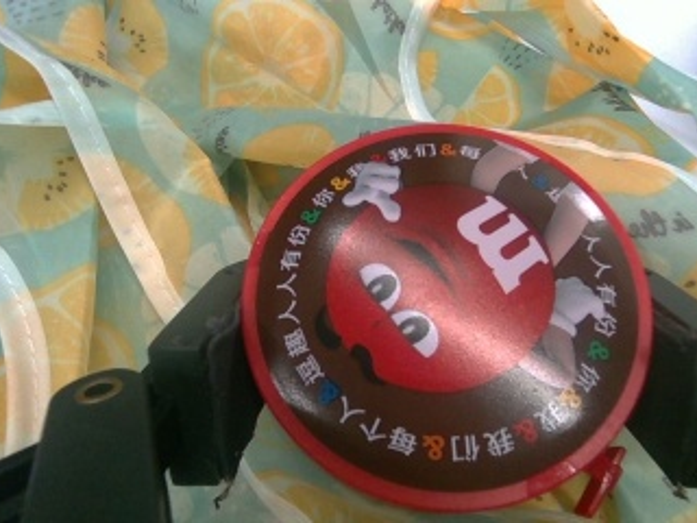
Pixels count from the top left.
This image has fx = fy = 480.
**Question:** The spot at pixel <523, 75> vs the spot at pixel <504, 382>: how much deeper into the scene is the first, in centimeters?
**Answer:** The gap is 8.5 cm.

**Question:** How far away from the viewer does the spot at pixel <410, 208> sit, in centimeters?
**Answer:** 7.9 cm from the camera.

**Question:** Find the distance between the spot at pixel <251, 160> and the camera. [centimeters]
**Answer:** 14.8 cm from the camera.

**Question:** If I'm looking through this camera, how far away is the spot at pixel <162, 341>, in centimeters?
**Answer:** Looks like 6.9 cm.

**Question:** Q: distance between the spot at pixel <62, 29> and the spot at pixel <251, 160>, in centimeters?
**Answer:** Estimated: 6.8 cm.

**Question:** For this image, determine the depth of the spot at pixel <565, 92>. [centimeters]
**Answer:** 14.8 cm, roughly.

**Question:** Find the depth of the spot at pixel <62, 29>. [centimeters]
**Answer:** The spot at pixel <62, 29> sits about 15.0 cm away.

